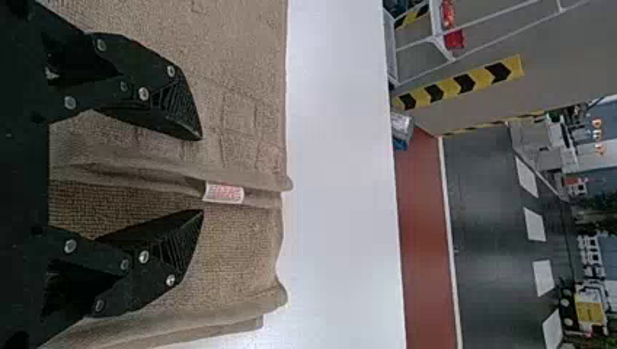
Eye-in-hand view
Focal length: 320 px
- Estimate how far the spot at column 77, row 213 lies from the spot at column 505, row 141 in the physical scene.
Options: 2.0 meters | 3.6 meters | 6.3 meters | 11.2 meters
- 6.3 meters
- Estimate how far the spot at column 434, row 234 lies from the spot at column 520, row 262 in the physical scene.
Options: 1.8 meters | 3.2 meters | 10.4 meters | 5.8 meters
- 3.2 meters
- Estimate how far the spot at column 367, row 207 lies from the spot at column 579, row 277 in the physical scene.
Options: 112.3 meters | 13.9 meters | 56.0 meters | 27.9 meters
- 13.9 meters
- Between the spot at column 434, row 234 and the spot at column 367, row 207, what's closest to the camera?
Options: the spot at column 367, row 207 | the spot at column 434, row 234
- the spot at column 367, row 207
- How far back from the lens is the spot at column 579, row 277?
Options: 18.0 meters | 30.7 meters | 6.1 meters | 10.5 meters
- 10.5 meters
